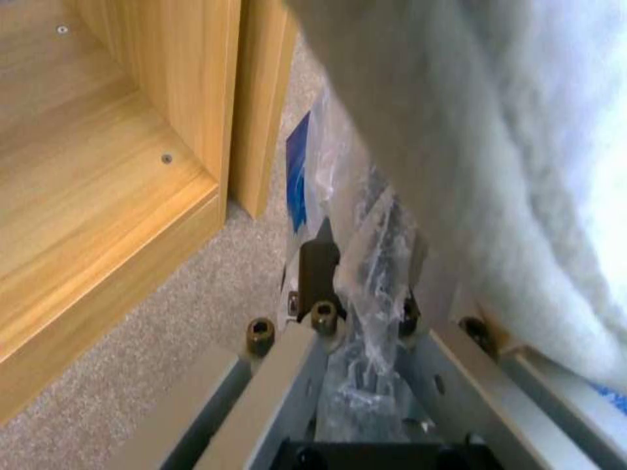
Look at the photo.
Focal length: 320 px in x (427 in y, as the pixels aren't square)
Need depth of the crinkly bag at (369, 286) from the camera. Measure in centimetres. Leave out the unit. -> 10.1
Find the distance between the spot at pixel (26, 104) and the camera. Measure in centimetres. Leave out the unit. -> 42.3
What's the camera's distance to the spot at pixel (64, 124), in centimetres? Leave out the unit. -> 42.5
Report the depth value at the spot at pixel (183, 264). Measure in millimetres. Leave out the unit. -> 483
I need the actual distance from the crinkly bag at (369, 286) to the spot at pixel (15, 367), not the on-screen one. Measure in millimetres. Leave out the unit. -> 390
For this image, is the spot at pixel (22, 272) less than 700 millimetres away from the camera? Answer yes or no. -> yes
